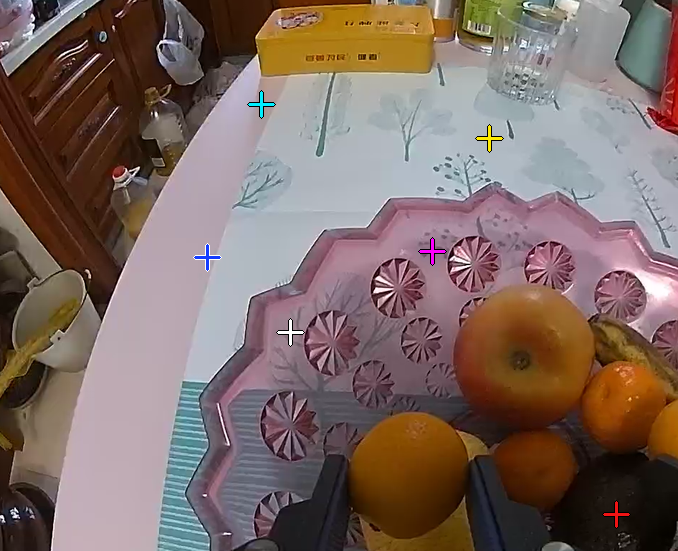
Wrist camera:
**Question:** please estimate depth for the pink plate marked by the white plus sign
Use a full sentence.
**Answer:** The z-distance from the camera to the pink plate marked by the white plus sign is 0.189 metres.

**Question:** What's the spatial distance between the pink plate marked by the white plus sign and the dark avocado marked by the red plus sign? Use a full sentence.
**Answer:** Measured point to point, the pink plate marked by the white plus sign and the dark avocado marked by the red plus sign are 0.158 metres apart.

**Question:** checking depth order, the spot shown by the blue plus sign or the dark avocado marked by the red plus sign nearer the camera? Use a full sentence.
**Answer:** Looking at the spot shown by the blue plus sign and the dark avocado marked by the red plus sign, what sits nearer the lens is the dark avocado marked by the red plus sign.

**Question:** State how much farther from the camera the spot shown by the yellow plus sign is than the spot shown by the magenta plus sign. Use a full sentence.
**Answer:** How much farther the spot shown by the yellow plus sign is than the spot shown by the magenta plus sign from the camera: 0.137 metres.

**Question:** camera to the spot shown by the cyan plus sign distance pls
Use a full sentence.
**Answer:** Measured from the camera, the spot shown by the cyan plus sign is 0.407 metres away.

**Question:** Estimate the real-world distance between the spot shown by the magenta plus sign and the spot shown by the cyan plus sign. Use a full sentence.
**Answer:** The distance separating the spot shown by the magenta plus sign and the spot shown by the cyan plus sign is roughly 0.277 metres.

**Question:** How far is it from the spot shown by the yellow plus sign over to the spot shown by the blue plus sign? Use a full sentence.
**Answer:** As the crow flies, the spot shown by the yellow plus sign to the spot shown by the blue plus sign is 0.247 metres.

